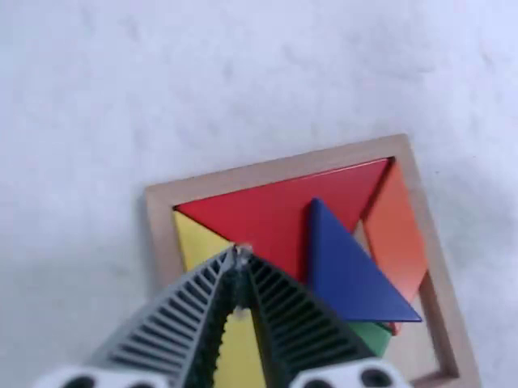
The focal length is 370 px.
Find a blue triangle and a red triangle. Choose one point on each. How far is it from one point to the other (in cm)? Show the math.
Blue triangle: pixel (346, 279), depth ≈ 13.8 cm
Red triangle: pixel (265, 217), depth ≈ 14.0 cm
Offset across the image ≈ 3.8 cm
Depth offset = 14.0 - 13.8 = 0.2 cm
Straight-line distance = √(offset across the image² + depth offset²) = √(3.8² + 0.2²) = 3.8 cm
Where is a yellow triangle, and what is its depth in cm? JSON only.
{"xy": [239, 369], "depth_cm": 12.9}
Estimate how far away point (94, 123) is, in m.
0.140
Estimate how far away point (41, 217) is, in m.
0.131
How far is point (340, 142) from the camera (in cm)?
15.9
